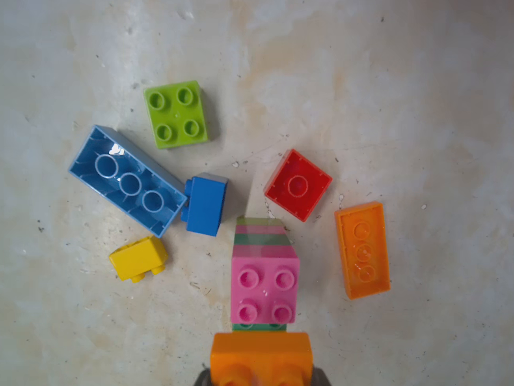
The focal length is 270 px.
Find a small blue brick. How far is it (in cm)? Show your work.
Pixel: (207, 186)
Edges: (189, 200), (222, 206)
Apparent size = √((222 − 189)² + (206 − 200)²) = 34 px
True size ≈ 2.0 cm
Depth = focal length × true size ÷ apparent size = 270 × 2.0 ÷ 34 = 15.9 cm
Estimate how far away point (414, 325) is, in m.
0.228
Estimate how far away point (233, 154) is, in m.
0.186
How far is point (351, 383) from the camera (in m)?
0.238
